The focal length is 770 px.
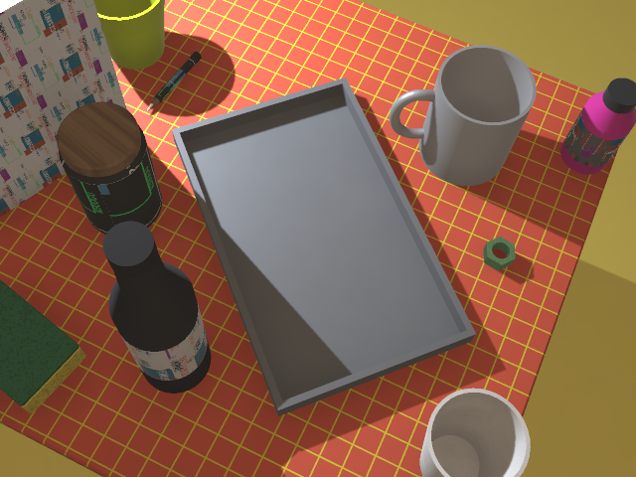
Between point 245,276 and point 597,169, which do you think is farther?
point 597,169

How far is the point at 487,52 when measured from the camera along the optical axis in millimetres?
704

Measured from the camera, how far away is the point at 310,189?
0.743 metres

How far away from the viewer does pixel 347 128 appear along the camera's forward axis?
30.52 inches

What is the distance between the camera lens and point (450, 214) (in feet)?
2.430

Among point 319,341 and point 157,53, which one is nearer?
point 319,341

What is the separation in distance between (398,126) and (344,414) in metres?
0.273

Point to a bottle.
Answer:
(600, 127)

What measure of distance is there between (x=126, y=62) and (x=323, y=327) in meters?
0.343

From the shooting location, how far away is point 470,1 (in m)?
1.936

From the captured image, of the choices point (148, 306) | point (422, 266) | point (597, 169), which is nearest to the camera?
point (148, 306)

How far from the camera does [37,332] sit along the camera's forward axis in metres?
0.638

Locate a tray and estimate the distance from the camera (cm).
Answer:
(318, 244), 71.7 cm

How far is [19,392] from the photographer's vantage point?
61.6cm

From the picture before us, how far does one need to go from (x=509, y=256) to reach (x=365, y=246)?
0.132m

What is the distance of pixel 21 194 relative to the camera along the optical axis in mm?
716

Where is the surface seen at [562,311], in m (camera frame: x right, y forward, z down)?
(0.500, 1.579, 0.149)

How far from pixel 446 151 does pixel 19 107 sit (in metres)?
0.375

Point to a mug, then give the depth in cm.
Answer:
[478, 96], 76.2 cm

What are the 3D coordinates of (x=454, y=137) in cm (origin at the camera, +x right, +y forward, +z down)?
(12.3, 69.3, -9.0)
